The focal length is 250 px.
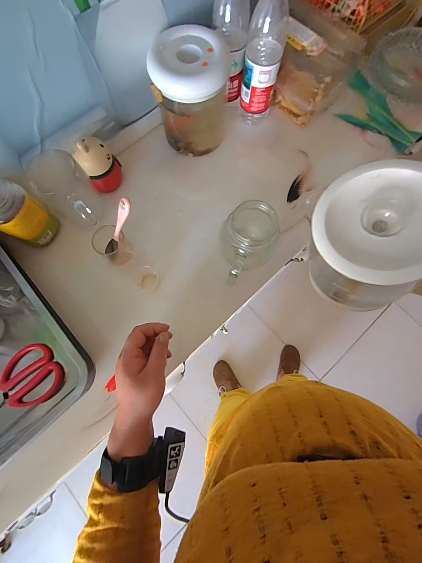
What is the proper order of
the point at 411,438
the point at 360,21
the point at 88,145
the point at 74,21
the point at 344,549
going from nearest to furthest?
1. the point at 344,549
2. the point at 411,438
3. the point at 74,21
4. the point at 88,145
5. the point at 360,21

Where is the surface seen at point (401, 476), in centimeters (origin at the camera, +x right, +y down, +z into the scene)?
(15.2, 15.5, 19.8)

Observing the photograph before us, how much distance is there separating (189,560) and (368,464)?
162 mm

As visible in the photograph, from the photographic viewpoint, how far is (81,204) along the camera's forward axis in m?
0.38

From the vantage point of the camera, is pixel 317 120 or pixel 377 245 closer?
pixel 377 245

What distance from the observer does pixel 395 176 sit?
0.769 feet

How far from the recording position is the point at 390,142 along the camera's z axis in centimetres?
53.0

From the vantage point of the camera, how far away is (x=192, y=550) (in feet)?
0.63

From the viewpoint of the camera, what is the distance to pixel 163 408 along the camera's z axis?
45.05 inches

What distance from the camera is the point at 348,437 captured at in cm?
26.9

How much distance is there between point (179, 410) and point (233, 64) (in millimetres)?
1251

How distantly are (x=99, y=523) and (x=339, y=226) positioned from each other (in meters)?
0.41

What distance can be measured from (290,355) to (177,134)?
3.659 feet

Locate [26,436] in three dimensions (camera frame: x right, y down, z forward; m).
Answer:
(-0.245, 0.205, 0.330)

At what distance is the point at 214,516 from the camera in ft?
0.67

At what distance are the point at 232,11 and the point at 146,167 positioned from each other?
295 mm

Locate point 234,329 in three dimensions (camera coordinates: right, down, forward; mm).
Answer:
(127, 256, 1315)

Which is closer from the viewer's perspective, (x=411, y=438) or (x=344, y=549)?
(x=344, y=549)

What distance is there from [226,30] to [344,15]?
24.1 centimetres

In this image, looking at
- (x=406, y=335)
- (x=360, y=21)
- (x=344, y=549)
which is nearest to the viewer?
(x=344, y=549)

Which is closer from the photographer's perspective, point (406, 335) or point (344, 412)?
point (344, 412)

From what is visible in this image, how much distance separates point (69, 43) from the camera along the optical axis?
331mm

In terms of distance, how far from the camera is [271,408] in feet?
1.11
